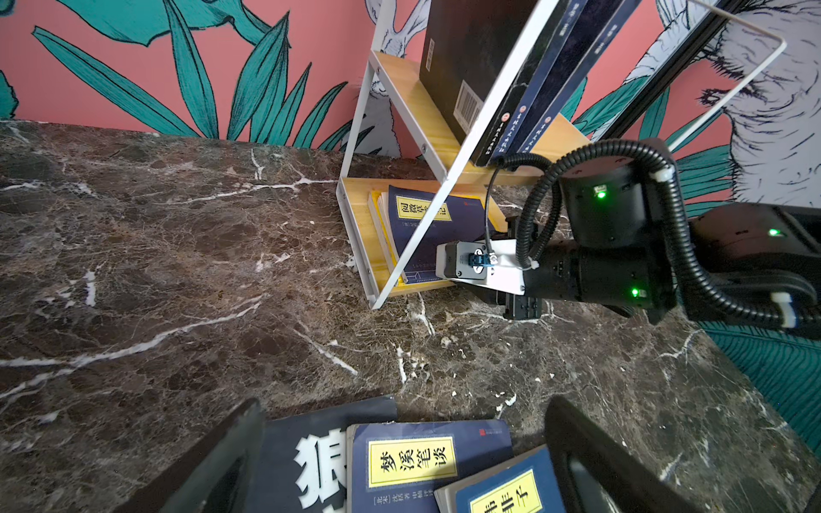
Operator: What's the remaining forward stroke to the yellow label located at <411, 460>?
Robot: 94 mm along the approach axis.
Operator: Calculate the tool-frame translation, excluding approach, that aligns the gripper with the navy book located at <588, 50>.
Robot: To line the gripper up with the navy book located at <588, 50> in its own frame, it should move 127 mm to the right and 112 mm up.
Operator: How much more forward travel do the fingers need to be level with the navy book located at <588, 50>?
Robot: Looks like 163 mm.
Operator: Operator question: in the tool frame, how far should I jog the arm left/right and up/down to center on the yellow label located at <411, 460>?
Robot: It's 11 mm to the right and 196 mm down in the gripper's frame.
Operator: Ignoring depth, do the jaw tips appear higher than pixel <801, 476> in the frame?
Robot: Yes.
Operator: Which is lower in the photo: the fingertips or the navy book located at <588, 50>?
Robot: The fingertips are lower in the photo.
